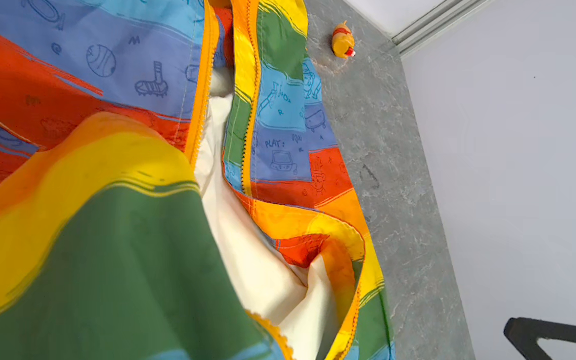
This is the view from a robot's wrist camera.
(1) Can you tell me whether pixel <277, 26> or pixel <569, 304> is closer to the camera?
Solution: pixel <277, 26>
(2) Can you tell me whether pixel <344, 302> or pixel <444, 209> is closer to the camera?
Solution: pixel <344, 302>
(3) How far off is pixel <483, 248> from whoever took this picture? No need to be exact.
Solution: 621 millimetres
